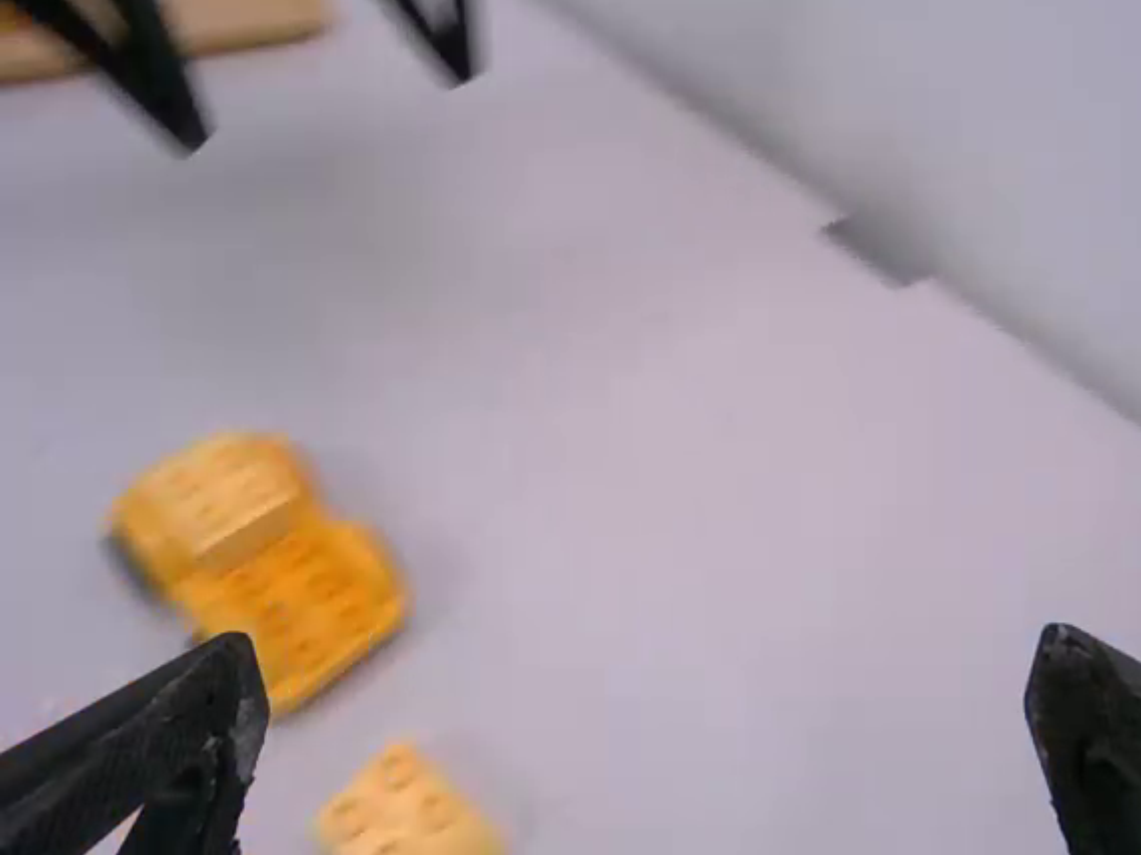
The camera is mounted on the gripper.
The longest measurement of the yellow vehicle near x=225, y=525 is around 8.7 cm.
The vector from the light yellow block near x=397, y=811 to the yellow vehicle near x=225, y=525 has a length of 9.9 cm.
